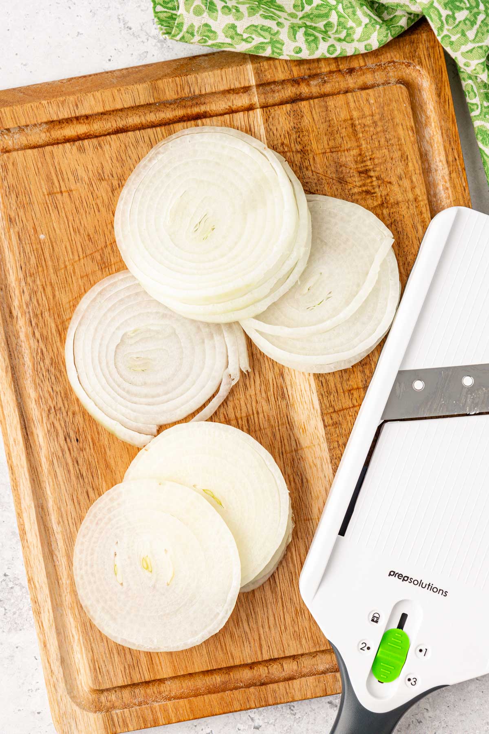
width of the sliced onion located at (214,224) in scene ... 10 cm
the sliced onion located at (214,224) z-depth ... 43 cm
